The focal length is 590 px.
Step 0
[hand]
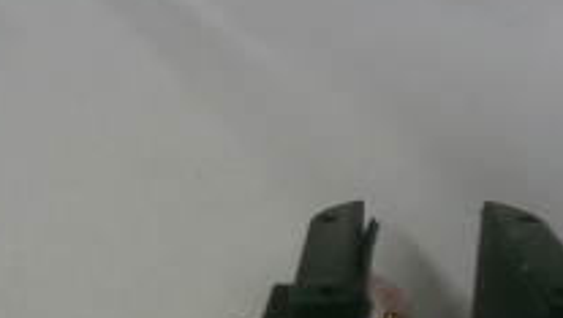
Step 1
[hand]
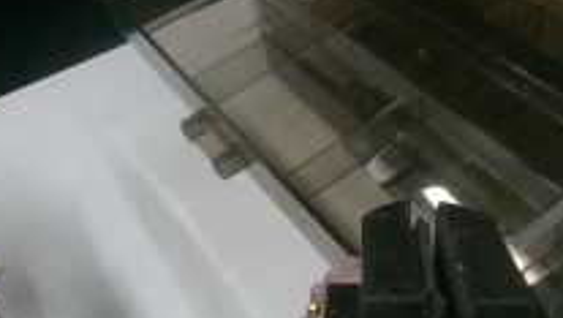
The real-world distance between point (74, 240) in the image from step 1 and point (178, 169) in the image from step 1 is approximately 0.064 m.
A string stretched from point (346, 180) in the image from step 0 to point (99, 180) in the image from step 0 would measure 0.063 m.
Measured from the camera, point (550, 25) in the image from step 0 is 0.150 m away.
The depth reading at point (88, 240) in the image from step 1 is 0.316 m.
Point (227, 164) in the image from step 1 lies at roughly 0.215 m from the camera.
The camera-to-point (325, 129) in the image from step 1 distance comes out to 0.338 m.
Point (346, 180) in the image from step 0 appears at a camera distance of 0.139 m.
